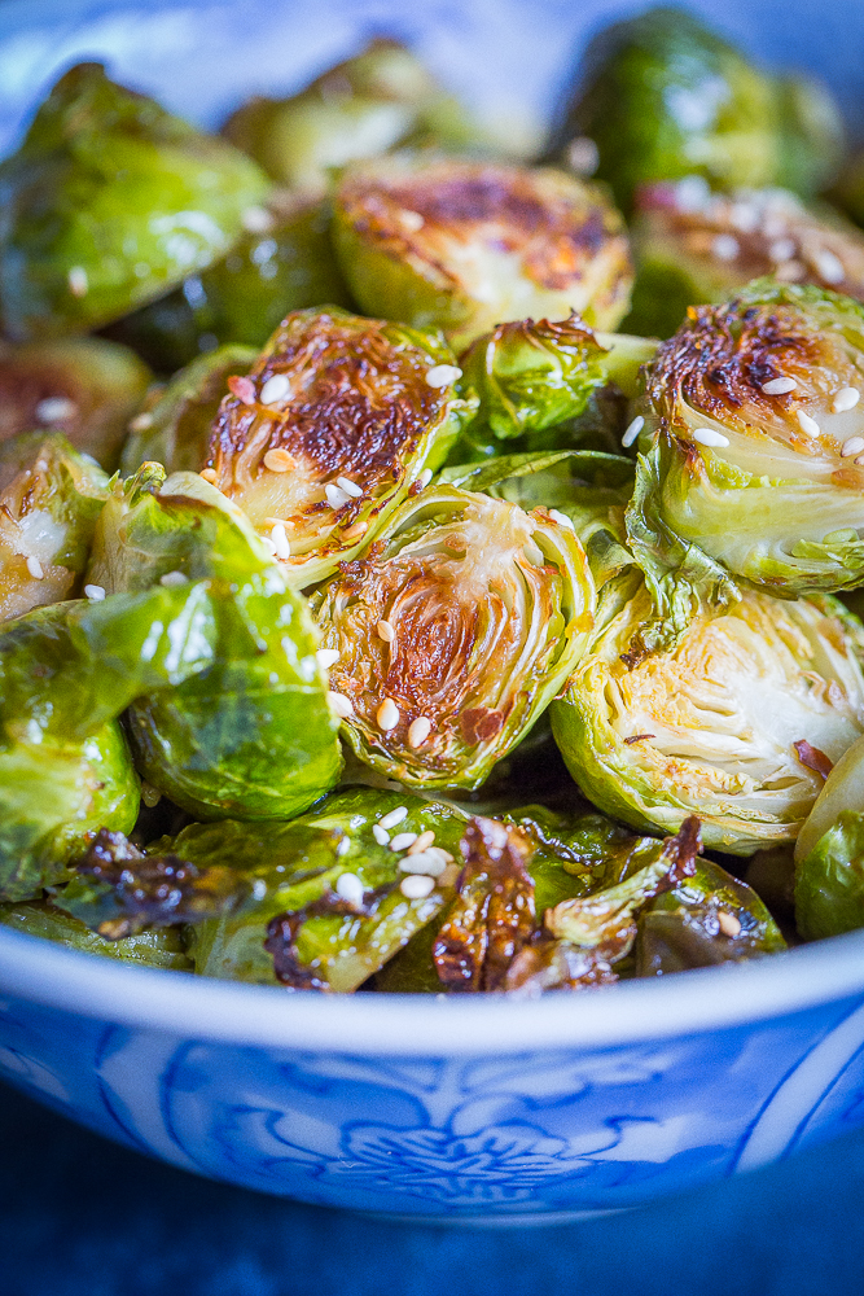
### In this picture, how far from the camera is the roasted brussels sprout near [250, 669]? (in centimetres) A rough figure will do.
Roughly 14 centimetres from the viewpoint.

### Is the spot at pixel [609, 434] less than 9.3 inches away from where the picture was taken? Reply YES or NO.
YES

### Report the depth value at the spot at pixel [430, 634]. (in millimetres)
The depth is 160 millimetres.

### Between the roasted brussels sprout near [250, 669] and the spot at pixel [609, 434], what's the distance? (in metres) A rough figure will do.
Just about 0.05 metres.

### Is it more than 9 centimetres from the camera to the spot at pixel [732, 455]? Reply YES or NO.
YES

